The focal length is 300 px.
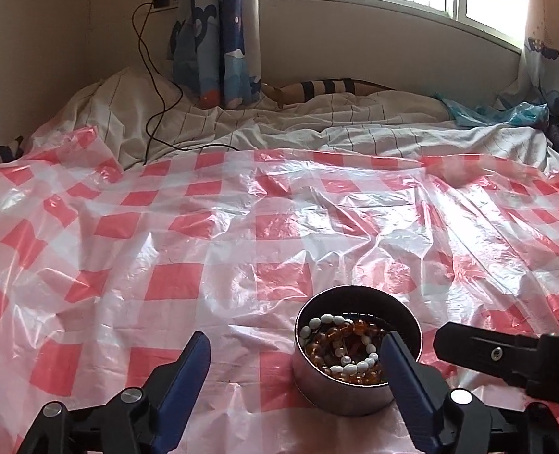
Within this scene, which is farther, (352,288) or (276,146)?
(276,146)

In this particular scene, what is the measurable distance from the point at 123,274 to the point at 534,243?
1.832ft

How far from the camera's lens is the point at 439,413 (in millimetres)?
59

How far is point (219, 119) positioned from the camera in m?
0.731

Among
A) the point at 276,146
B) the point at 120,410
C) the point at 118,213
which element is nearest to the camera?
the point at 120,410

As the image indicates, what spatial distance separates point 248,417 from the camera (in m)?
0.181

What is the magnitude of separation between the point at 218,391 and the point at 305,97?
867mm

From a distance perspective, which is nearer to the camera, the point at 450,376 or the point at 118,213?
the point at 450,376

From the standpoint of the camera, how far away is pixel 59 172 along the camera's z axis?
15.95 inches

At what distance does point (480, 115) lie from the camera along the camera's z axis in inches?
34.72

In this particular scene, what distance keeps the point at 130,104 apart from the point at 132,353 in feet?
1.987

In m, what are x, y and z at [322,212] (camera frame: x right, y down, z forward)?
(0.060, -0.021, 0.417)

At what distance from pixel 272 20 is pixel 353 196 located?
760 mm

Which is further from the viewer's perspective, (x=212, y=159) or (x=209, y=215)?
(x=212, y=159)

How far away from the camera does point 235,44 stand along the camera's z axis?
69.4cm

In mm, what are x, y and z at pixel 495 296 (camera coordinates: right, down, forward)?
(242, 71, 261)

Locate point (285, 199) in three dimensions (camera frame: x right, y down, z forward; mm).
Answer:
(9, -42, 450)

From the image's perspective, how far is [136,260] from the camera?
307mm

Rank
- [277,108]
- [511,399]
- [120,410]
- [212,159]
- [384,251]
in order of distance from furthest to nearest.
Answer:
[277,108] → [212,159] → [384,251] → [511,399] → [120,410]

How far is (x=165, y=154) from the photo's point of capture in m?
0.625

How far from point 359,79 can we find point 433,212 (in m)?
0.736

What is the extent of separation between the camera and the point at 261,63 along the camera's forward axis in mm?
892

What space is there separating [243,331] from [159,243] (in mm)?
162
